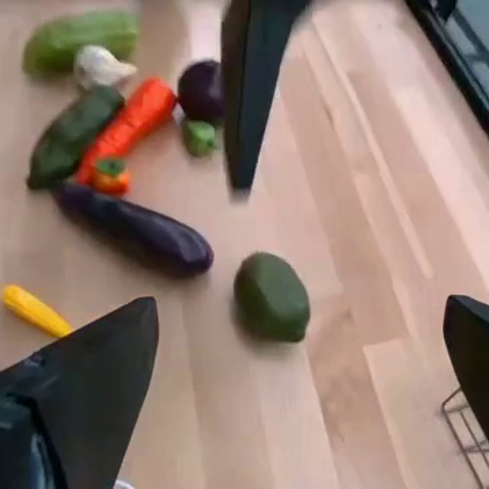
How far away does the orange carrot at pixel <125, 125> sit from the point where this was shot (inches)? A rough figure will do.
17 inches.
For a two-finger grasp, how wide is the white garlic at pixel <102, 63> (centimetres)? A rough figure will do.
5 centimetres.
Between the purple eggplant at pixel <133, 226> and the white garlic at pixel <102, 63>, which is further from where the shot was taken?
The white garlic.
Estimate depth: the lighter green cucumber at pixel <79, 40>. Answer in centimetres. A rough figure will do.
46 centimetres.
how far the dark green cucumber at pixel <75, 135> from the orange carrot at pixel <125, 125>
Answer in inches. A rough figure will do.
2 inches.
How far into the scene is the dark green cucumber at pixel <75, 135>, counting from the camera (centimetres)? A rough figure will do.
41 centimetres.
